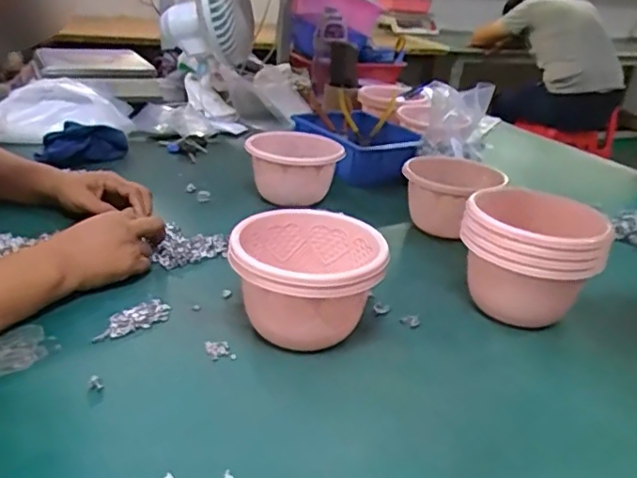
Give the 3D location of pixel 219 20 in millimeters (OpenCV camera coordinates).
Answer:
(-193, -426, 1159)

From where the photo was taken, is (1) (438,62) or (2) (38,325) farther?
(1) (438,62)

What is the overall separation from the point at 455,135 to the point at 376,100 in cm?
32.1

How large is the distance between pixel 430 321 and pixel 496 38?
2.36 m

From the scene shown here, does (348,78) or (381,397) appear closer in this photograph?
(381,397)

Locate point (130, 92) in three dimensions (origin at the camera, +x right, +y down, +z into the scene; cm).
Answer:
(-37.8, -29.3, 119.2)

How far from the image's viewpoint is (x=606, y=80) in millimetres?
2450

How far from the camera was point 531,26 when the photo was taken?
260.7 cm

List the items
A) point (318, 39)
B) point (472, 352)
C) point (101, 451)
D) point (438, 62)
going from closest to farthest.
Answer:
point (101, 451) < point (472, 352) < point (318, 39) < point (438, 62)

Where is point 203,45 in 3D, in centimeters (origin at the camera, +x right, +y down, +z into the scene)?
(-23.9, -40.1, 123.5)

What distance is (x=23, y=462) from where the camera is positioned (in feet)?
1.39

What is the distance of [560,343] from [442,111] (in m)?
0.49

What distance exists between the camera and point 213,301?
642 mm

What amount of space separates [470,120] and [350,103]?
24.7cm

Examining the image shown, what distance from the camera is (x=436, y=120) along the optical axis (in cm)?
103.0

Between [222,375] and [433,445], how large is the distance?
19.3cm

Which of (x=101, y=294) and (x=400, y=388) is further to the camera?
(x=101, y=294)

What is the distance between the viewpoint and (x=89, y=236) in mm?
630

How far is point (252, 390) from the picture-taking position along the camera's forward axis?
0.52 m

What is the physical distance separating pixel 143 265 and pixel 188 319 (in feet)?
0.35

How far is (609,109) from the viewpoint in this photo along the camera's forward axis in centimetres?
251.0

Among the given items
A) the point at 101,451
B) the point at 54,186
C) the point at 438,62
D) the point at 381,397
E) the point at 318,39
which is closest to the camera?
the point at 101,451

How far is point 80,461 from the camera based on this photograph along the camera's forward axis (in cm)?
43.1
